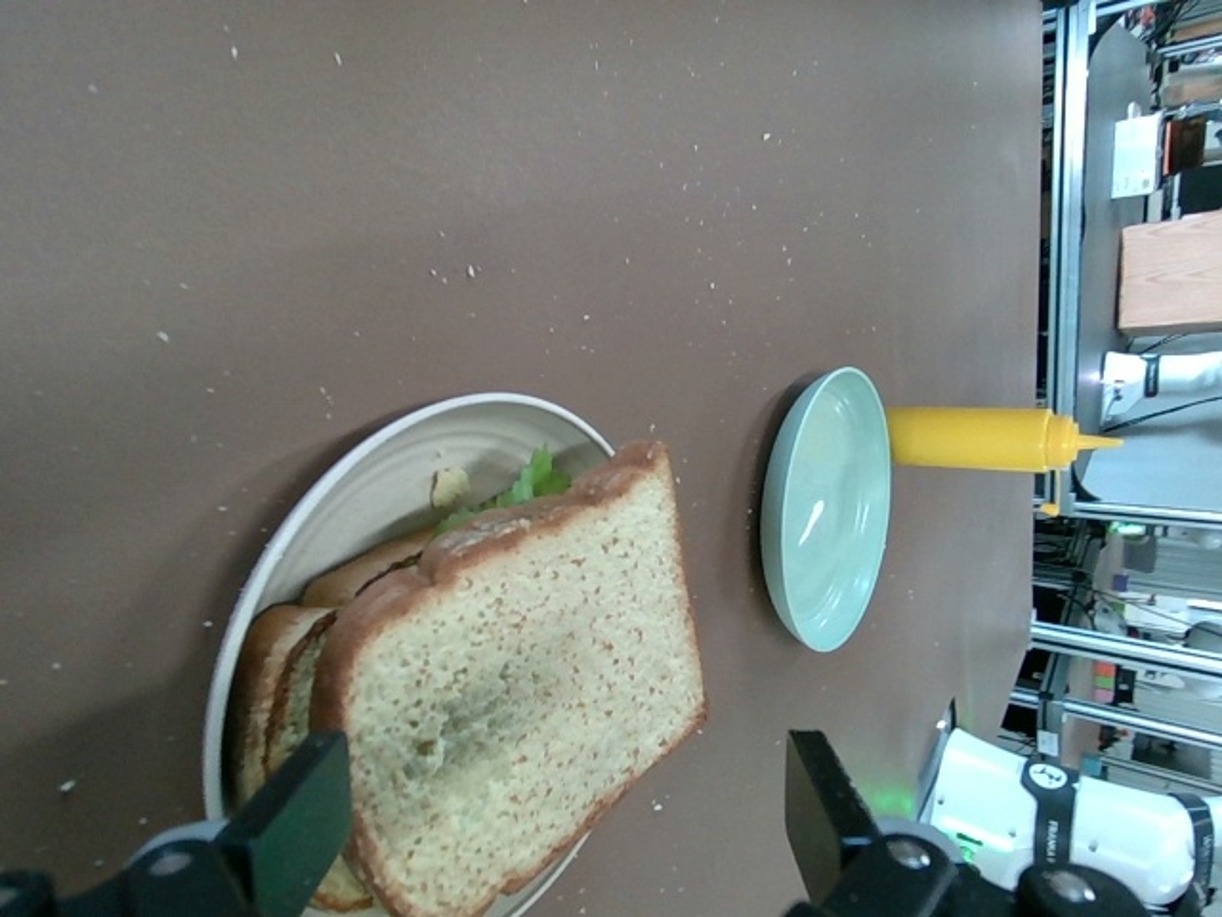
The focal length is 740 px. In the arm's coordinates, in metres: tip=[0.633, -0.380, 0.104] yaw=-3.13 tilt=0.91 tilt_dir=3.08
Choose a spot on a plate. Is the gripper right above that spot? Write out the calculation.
Plate: pixel (365, 501)
Spot straight below the gripper: (424, 687)
Offset right in the image ≈ 0.020 m, ignoring height (the point only appears left of the landing spot because of the viewpoint)
Offset up in the image ≈ 0.042 m
Image right, in the arm's axes = (cos(yaw), sin(yaw)) = (cos(-3.13), sin(-3.13)) = (-1.000, -0.012)
Image up, in the arm's axes = (-sin(yaw), cos(yaw)) = (0.012, -1.000)
Move = offset right × image right + offset up × image up = 0.020 × (-1.000, -0.012) + 0.042 × (0.012, -1.000) = (-0.019, -0.042) m
Goal = tip + move = (0.633, -0.380) + (-0.019, -0.042) = (0.614, -0.422) m
Length of the move = √((-0.019)² + (-0.042)²) = 0.046 m
Lined up (within 0.02 m)? 0.046 ≥ 0.02, so no
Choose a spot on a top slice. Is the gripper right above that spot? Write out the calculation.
Top slice: pixel (506, 690)
Spot straight below the gripper: (424, 687)
Offset right in the image ≈ 0.027 m
Offset up in the image ≈ -0.010 m
Image right, in the arm's axes = (cos(yaw), sin(yaw)) = (cos(-3.13), sin(-3.13)) = (-1.000, -0.012)
Image up, in the arm's axes = (-sin(yaw), cos(yaw)) = (0.012, -1.000)
Move = offset right × image right + offset up × image up = 0.027 × (-1.000, -0.012) + (-0.010) × (0.012, -1.000) = (-0.027, 0.010) m
Goal = tip + move = (0.633, -0.380) + (-0.027, 0.010) = (0.606, -0.370) m
Length of the move = √((-0.027)² + 0.010²) = 0.029 m
Lined up (within 0.02 m)? 0.029 ≥ 0.02, so no
